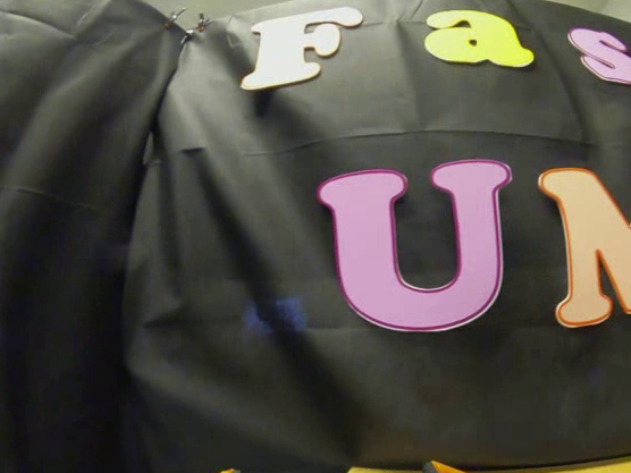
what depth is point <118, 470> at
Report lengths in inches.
approximately 18.2 inches
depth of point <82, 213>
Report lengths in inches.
approximately 21.4 inches
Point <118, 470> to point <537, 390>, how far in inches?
approximately 30.8 inches
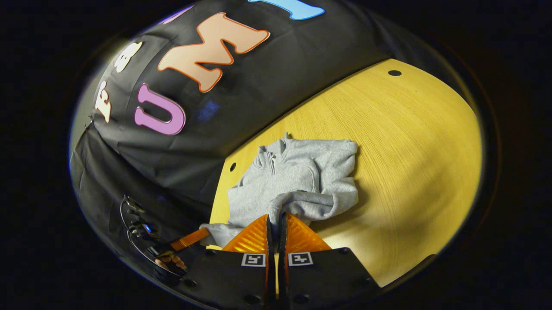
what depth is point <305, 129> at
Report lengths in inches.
approximately 18.1 inches
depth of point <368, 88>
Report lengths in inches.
approximately 13.3 inches
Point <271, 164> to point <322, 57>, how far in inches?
approximately 17.8 inches
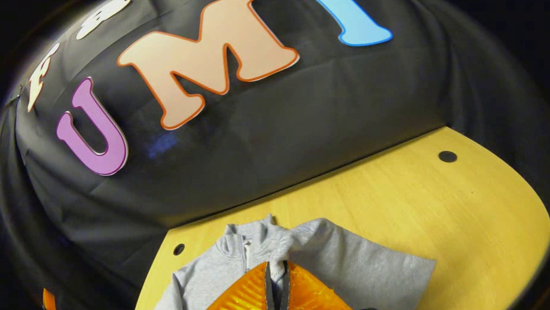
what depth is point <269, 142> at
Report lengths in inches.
approximately 19.3 inches
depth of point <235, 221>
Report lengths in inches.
approximately 21.0 inches
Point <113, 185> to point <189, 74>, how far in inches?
approximately 19.3 inches
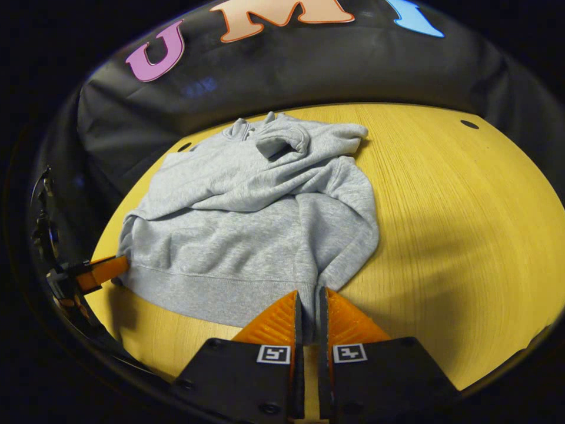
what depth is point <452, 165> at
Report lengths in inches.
approximately 7.7 inches
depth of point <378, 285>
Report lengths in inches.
approximately 5.3 inches
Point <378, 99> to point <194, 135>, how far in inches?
approximately 26.0 inches
